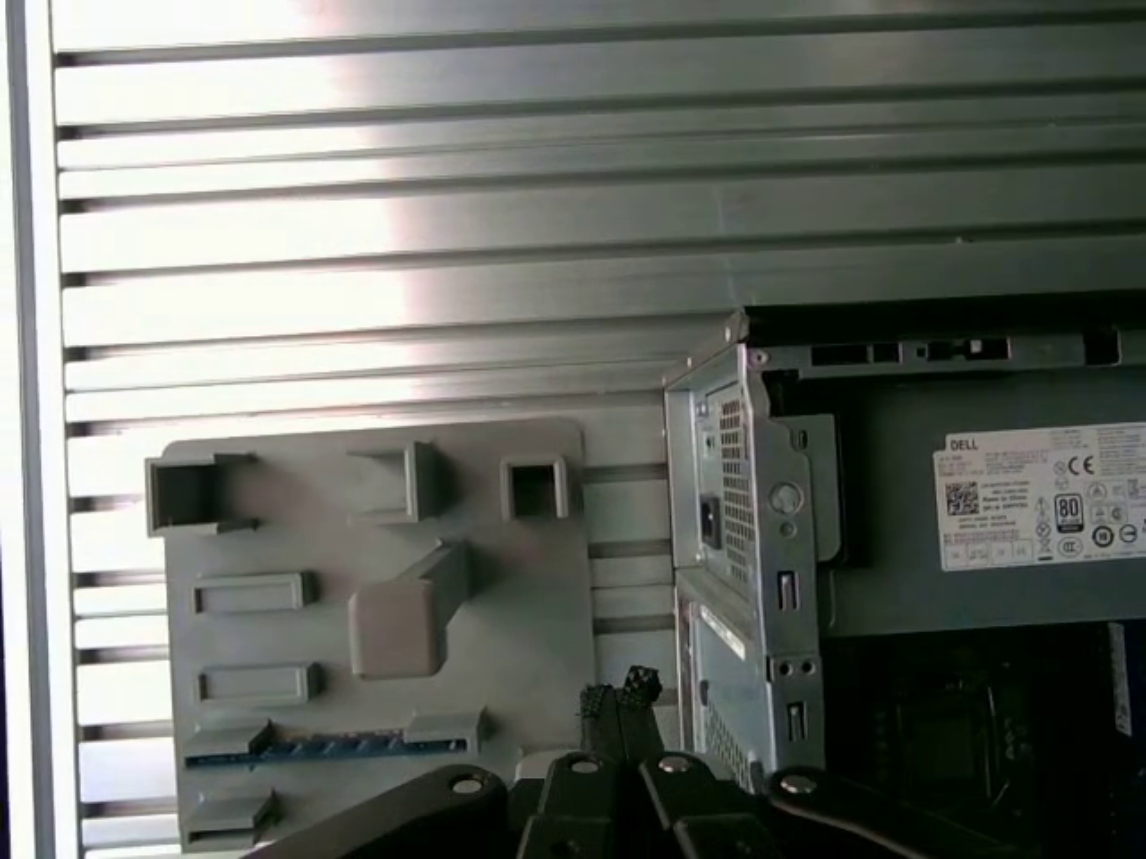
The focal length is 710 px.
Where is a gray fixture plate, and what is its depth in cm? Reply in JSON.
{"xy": [520, 661], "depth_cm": 36.5}
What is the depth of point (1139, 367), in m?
0.220
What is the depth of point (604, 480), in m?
0.375
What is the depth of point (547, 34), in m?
0.381
